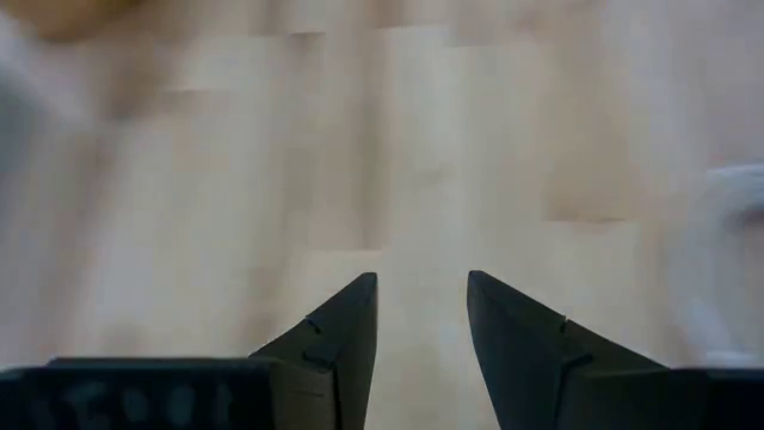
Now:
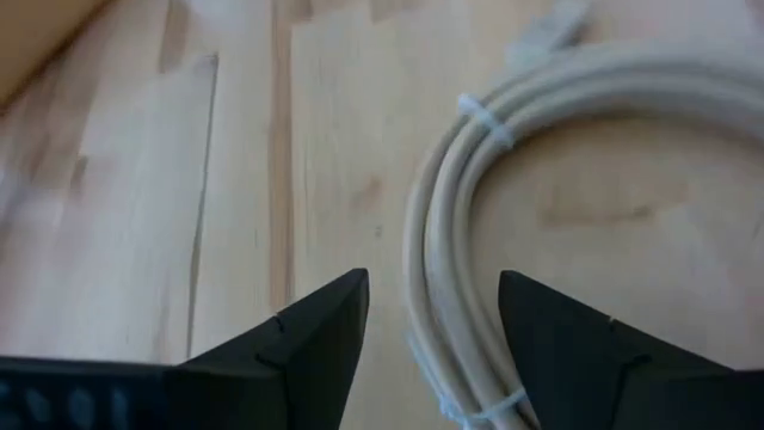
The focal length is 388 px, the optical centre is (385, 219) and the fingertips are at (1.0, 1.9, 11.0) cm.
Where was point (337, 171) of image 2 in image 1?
[413, 154]
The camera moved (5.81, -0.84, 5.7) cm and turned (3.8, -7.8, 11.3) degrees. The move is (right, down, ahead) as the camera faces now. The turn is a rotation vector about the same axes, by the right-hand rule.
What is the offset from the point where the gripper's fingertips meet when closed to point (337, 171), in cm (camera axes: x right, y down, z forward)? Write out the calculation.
Same point in image 1: (413, 154)
Lens distortion: small
With the camera's turn undone = (413, 154) rotated by (-3.8, 7.8, -11.3) degrees = (455, 170)
Parallax in x = 455 - 337 = 118 px
Pixels from centre = 455 - 385 = 70 px
Depth = (focal length * move right - pixels from centre * move ahead) / parallax = (388 * 5.81 - 70 * 5.7) / 118 = (2254.28 - 399) / 118 = 1855.28 / 118 = 15.7 cm
Right of the camera = (x - centre x) * depth / focal length = (337 - 385) * 15.7 / 388 = -1.9 cm
Down from the camera = (y - centre y) * depth / focal length = (171 - 219) * 15.7 / 388 = -1.9 cm
Offset = (right, down, depth) - fingertips = (-1.9, -1.9, 15.7) - (1.0, 1.9, 11.0) = (-2.9, -3.8, 4.7) cm
Would closing now pinch that exact spot? no
